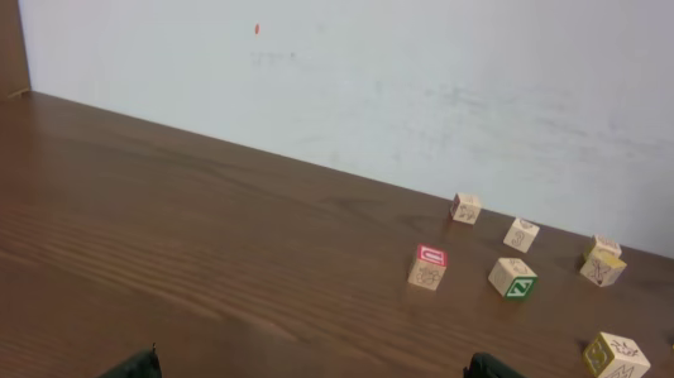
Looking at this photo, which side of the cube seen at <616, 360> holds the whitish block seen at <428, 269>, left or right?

left

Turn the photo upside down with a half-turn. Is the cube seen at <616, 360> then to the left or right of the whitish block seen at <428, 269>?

left

